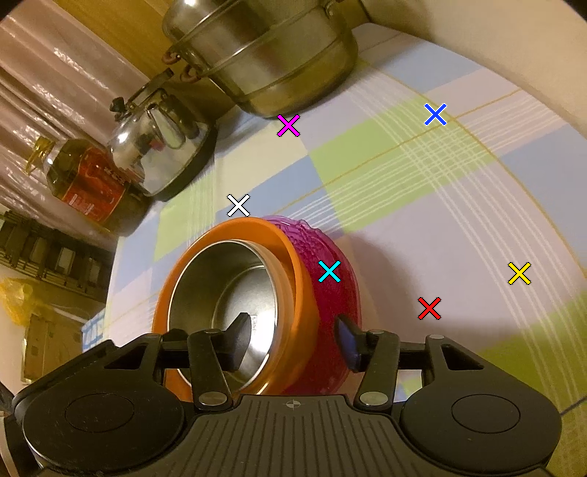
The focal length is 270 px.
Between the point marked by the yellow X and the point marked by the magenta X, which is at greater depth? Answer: The point marked by the magenta X
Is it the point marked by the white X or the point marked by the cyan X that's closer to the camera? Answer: The point marked by the cyan X
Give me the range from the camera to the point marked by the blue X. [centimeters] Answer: 26.1 cm
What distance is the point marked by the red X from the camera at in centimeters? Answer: 19.1 cm
